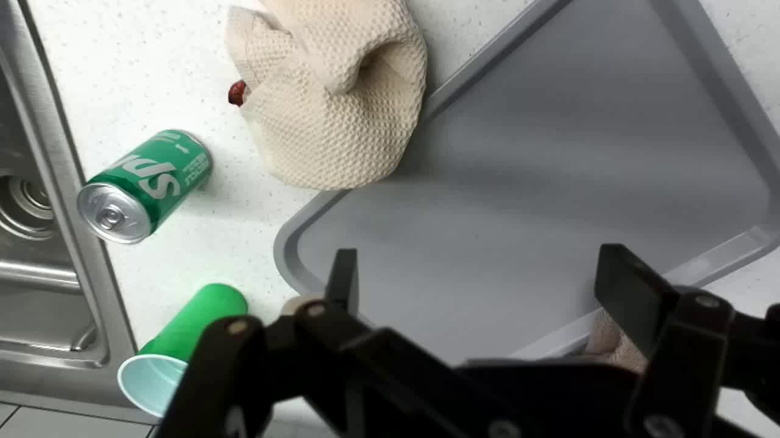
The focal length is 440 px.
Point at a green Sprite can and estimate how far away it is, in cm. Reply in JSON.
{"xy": [134, 193], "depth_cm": 31.9}
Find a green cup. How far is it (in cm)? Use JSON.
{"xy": [150, 373], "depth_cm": 43.4}
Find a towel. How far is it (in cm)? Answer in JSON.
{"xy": [329, 55], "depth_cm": 29.1}
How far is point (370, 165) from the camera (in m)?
0.325
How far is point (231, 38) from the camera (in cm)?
32.5
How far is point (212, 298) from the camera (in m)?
0.470
